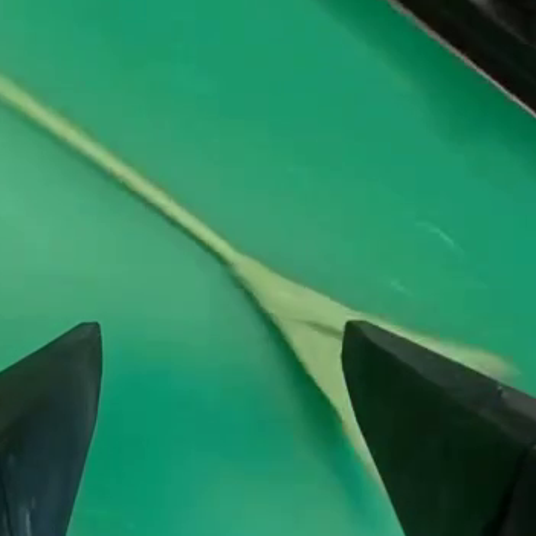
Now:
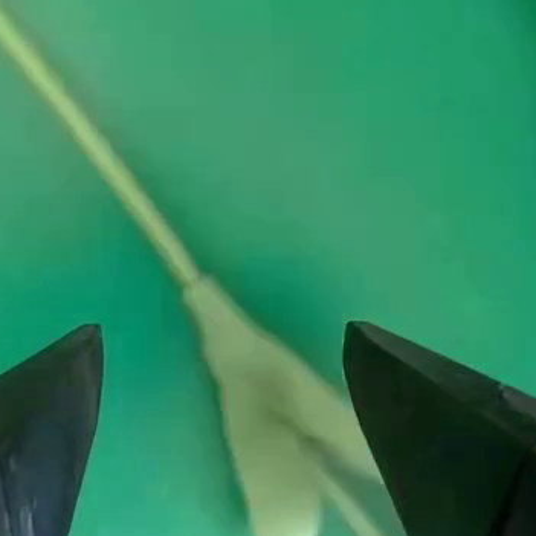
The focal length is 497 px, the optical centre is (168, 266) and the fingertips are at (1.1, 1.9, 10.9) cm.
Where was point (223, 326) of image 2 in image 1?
[269, 284]
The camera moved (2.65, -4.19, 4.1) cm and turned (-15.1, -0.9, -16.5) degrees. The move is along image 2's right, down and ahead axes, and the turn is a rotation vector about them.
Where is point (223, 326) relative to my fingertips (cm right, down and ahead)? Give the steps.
Same point in image 1: (269, 284)
Lens distortion: small
Corrected for the turn = (269, 284) rotated by (15.1, 0.9, 16.5) degrees = (289, 183)
Disparity in y = 183 - 326 = -143 px
Pixels from centre = 183 - 266 = -83 px
Depth = (focal length * move down - pixels from centre * move ahead) / disparity = (497 * (-4.19) - (-83) * 4.1) / (-143) = (-2082.43 - (-340.3)) / (-143) = -1742.13 / (-143) = 12.2 cm
Right of the camera = (x - centre x) * depth / focal length = (223 - 168) * 12.2 / 497 = 1.4 cm
Down from the camera = (y - centre y) * depth / focal length = (326 - 266) * 12.2 / 497 = 1.5 cm
From the fingertips = (right, down, depth) - fingertips = (1.4, 1.5, 12.2) - (1.1, 1.9, 10.9) = (0.3, -0.4, 1.3) cm
Between the fingers? maybe
